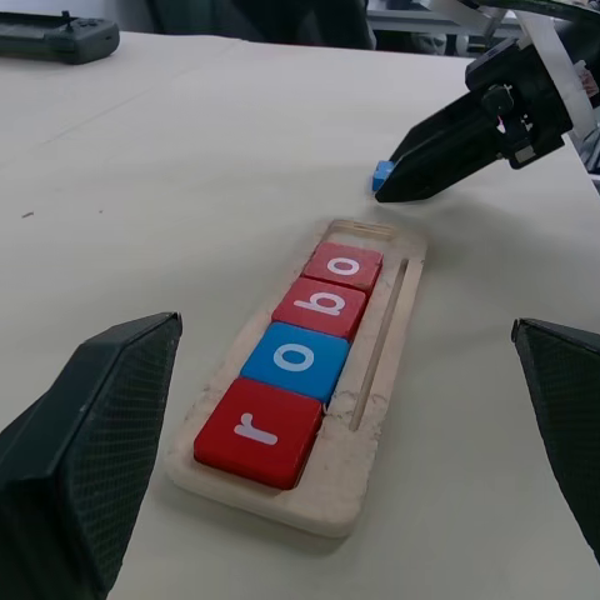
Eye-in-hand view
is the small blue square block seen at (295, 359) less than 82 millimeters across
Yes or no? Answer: yes
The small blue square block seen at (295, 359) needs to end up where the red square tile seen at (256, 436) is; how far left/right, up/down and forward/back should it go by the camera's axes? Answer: left: 11 millimeters, then down: 22 millimeters, then back: 29 millimeters
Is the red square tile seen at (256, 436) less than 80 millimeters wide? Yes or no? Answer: yes
